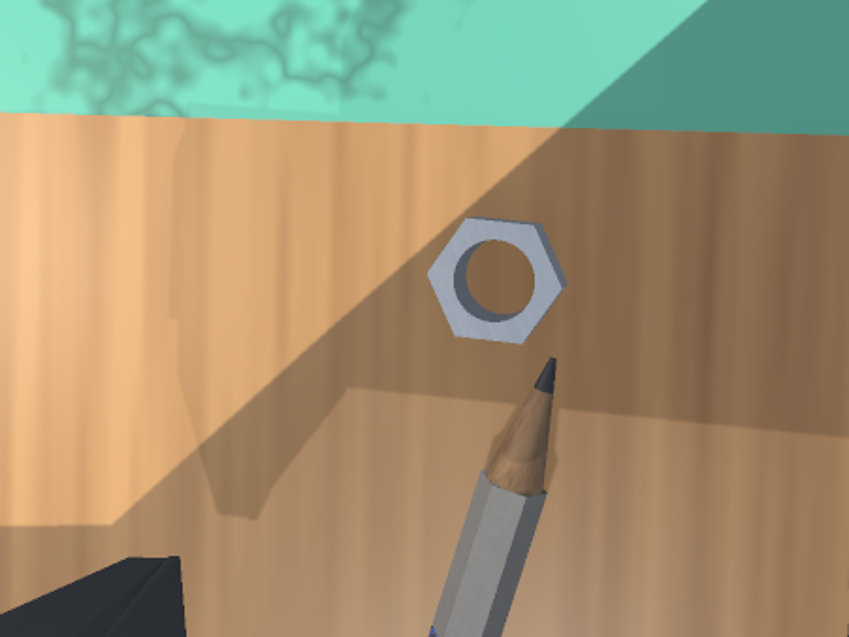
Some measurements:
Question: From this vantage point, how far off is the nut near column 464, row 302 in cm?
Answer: 10.5cm

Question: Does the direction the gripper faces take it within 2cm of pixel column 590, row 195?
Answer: No

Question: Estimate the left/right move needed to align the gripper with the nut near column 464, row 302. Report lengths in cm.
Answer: Left by 0.6cm

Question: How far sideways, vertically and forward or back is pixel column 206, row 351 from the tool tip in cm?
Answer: Left by 3.8cm, up by 2.2cm, forward by 1.8cm

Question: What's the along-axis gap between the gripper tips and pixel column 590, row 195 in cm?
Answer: 1.7cm

